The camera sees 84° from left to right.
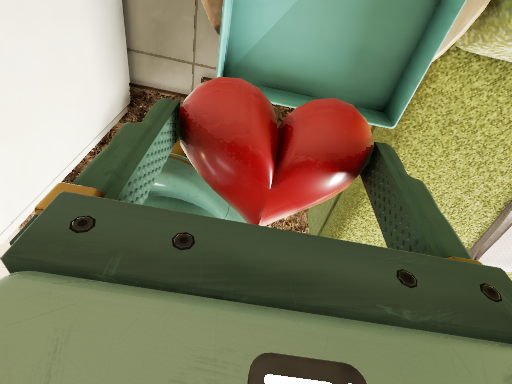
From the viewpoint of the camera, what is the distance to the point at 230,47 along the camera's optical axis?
12.04 inches

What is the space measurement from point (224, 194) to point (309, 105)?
6.0cm

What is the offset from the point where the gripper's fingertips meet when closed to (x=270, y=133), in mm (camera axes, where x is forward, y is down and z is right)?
(-22, 2, -4)

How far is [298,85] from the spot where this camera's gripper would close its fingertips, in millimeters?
204

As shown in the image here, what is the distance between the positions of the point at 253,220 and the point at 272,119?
0.055 meters

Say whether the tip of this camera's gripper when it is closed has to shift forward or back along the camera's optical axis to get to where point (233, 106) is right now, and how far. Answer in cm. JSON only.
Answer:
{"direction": "back", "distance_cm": 2.7}

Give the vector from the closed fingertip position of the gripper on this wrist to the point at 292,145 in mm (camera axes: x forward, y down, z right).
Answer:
(-21, 7, 6)

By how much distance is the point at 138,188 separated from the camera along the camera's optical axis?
0.334 ft

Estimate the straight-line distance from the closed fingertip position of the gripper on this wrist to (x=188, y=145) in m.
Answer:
0.045

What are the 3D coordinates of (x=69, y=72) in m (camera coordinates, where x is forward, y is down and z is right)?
(0.533, -0.223, -0.348)

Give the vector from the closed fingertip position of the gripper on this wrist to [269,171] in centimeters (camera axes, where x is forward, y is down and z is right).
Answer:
(-1.9, 1.9, -0.4)

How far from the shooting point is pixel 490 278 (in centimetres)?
7.0

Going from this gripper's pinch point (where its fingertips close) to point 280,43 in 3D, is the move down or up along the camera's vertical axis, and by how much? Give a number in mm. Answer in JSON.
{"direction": "up", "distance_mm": 128}

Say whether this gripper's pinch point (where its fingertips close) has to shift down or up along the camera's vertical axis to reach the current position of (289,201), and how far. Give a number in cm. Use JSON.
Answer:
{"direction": "down", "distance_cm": 3.3}

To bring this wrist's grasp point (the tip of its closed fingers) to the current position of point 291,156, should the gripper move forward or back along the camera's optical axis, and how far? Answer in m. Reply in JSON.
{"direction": "back", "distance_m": 0.022}

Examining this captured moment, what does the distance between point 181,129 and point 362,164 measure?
0.089m

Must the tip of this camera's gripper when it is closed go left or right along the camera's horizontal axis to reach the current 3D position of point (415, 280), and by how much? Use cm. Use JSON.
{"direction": "right", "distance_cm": 2.6}

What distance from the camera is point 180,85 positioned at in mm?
795

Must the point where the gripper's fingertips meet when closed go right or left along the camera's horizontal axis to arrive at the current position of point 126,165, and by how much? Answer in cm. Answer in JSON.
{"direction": "left", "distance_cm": 5.3}

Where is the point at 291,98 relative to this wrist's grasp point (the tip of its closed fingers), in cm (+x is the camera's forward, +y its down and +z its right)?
(16.8, -7.6, 2.9)
